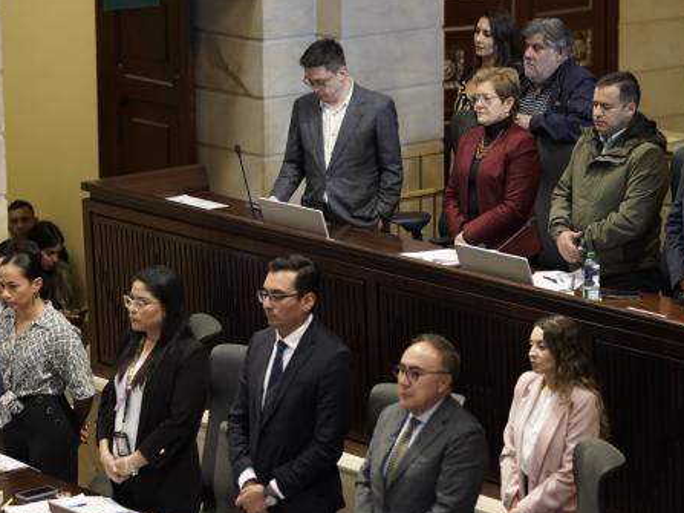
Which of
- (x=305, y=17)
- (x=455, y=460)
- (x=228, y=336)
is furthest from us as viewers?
(x=305, y=17)

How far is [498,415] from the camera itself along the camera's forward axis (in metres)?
15.6

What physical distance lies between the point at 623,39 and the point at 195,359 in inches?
429

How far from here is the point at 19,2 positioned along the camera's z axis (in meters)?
25.1

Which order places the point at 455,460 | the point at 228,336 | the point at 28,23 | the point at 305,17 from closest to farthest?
the point at 455,460 → the point at 228,336 → the point at 305,17 → the point at 28,23

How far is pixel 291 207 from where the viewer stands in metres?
17.0

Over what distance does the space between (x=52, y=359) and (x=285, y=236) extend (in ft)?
7.12

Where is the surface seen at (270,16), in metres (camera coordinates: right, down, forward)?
(-0.36, -1.21, 21.02)

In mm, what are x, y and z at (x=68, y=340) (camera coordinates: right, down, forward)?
(-989, 304, 15131)

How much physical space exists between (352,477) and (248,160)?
5.48m

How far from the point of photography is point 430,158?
21.8 meters

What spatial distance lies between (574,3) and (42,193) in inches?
135

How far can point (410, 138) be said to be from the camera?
21644 millimetres

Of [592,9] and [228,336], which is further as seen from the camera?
[592,9]

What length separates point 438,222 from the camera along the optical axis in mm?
20003

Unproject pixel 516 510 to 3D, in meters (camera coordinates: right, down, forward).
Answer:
(0.57, 0.83, 13.70)

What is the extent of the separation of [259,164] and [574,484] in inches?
315

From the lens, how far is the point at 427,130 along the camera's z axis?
71.5 ft

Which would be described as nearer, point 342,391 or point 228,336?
point 342,391

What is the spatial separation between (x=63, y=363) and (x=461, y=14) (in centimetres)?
833

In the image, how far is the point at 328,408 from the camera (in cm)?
1414

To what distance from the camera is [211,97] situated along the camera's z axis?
21.8 metres

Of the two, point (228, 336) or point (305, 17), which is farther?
point (305, 17)
